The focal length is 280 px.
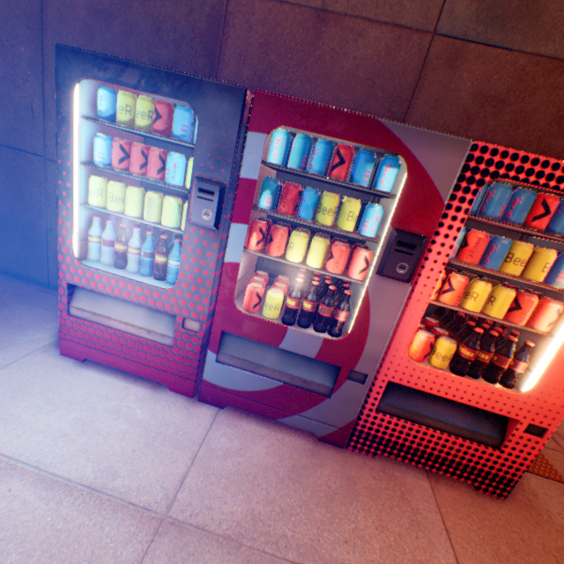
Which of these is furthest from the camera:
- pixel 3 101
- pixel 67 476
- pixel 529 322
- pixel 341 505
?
pixel 3 101

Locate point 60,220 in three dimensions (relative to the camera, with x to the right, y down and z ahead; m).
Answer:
(-1.45, -0.40, 1.85)

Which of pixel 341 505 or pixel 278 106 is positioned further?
pixel 341 505

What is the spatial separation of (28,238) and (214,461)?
2.96 m

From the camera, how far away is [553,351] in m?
1.63

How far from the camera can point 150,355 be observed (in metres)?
2.04

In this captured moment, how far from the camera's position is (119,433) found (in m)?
1.71

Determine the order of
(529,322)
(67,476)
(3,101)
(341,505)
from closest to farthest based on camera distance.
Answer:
1. (67,476)
2. (341,505)
3. (529,322)
4. (3,101)

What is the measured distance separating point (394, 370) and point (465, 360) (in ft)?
1.45

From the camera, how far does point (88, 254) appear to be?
6.88 feet

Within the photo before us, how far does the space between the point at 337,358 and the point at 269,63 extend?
7.26 feet

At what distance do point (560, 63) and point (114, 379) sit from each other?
12.4 feet

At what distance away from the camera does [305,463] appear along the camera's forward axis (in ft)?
5.97

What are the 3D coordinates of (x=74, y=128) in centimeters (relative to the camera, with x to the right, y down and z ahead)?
(-123, -91, 167)

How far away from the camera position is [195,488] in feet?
4.98

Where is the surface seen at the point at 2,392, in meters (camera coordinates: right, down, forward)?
(-1.75, 0.69, 1.77)

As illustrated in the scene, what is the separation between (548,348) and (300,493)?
1.68 metres

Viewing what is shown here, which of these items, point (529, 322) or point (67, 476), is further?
point (529, 322)

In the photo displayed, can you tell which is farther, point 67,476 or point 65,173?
point 65,173

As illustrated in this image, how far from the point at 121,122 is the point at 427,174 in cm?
182

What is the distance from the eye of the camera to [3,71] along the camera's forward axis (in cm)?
247

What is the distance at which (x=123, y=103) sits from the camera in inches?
67.6

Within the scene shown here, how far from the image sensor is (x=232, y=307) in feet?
5.97
